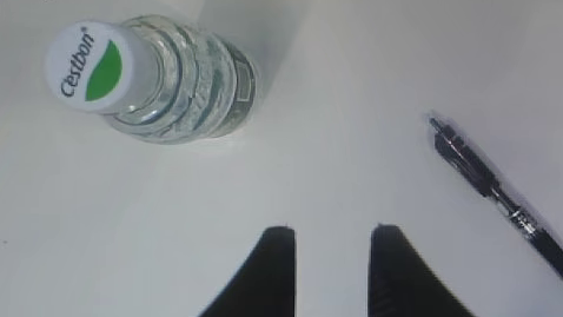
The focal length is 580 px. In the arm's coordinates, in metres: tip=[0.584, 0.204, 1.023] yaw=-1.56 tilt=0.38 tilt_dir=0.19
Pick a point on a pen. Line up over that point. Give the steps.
Pen: pixel (452, 147)
Going straight down, the gripper lands at: (355, 169)
Gap right in the image ~ 0.059 m
Gap up in the image ~ 0.014 m
Image right, in the arm's axes = (cos(yaw), sin(yaw)) = (cos(-1.56), sin(-1.56)) = (0.011, -1.000)
Image up, in the arm's axes = (-sin(yaw), cos(yaw)) = (1.000, 0.011)
Move = gap right * image right + gap up * image up = 0.059 * (0.011, -1.000) + 0.014 * (1.000, 0.011) = (0.015, -0.059) m
Goal = tip + move = (0.584, 0.204) + (0.015, -0.059) = (0.599, 0.145) m
Length of the move = sqrt(0.015**2 + (-0.059)**2) = 0.061 m
Already lined up (within 0.02 m)? 0.061 >= 0.02, so no
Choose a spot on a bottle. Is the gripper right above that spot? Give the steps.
Bottle: pixel (164, 81)
Going straight down, the gripper lands at: (355, 169)
Gap right in the image ~ -0.070 m
Gap up in the image ~ 0.045 m
Image right, in the arm's axes = (cos(yaw), sin(yaw)) = (cos(-1.56), sin(-1.56)) = (0.011, -1.000)
Image up, in the arm's axes = (-sin(yaw), cos(yaw)) = (1.000, 0.011)
Move = gap right * image right + gap up * image up = -0.070 * (0.011, -1.000) + 0.045 * (1.000, 0.011) = (0.044, 0.070) m
Goal = tip + move = (0.584, 0.204) + (0.044, 0.070) = (0.628, 0.274) m
Length of the move = sqrt(0.044**2 + 0.070**2) = 0.083 m
Lined up (within 0.02 m)? 0.083 >= 0.02, so no
